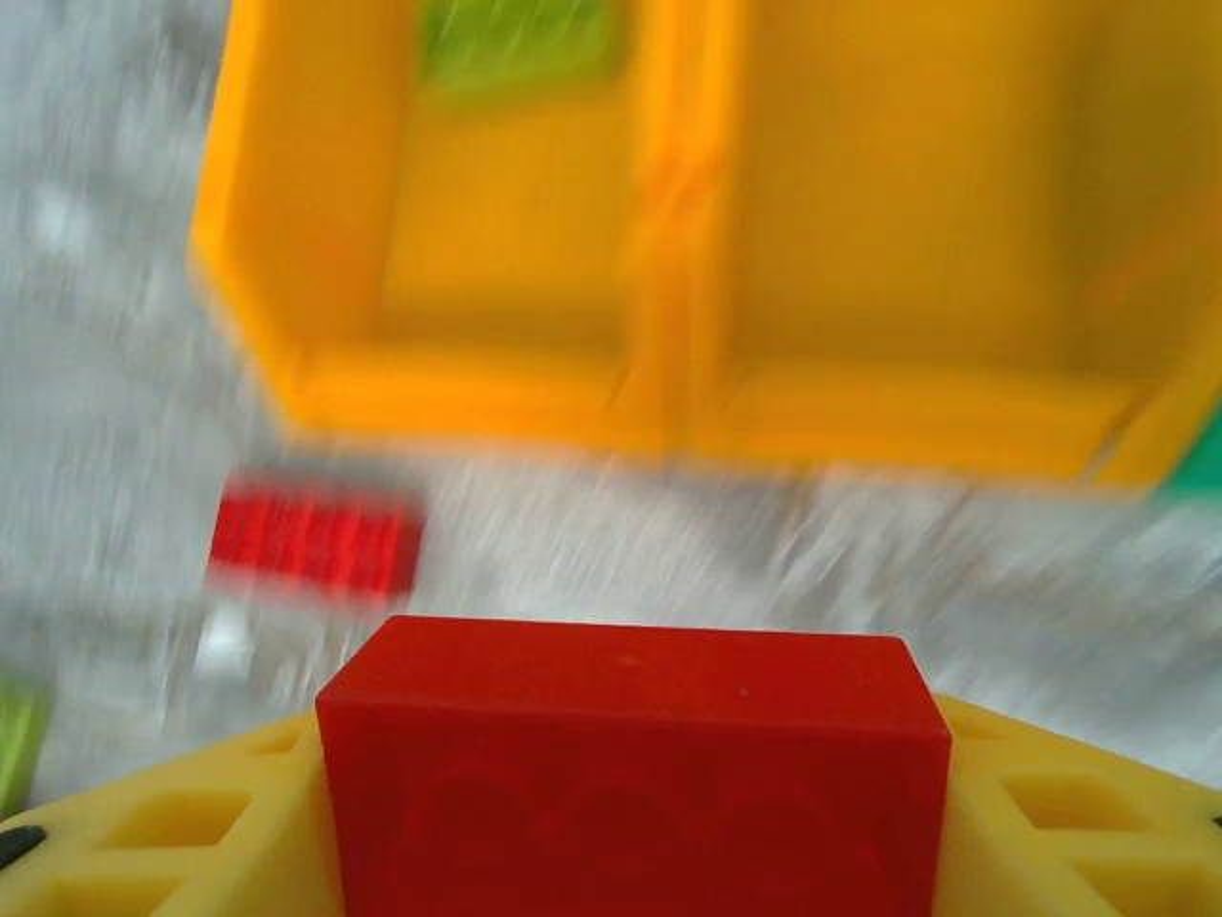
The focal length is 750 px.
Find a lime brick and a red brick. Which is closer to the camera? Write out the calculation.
Lime brick: pixel (516, 39), depth ~ 23.6 cm
Red brick: pixel (631, 765), depth ~ 6.5 cm
Comparison: 6.5 < 23.6
Answer: red brick
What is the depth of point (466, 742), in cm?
6.6
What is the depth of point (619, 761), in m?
0.065
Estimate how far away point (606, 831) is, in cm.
6.6
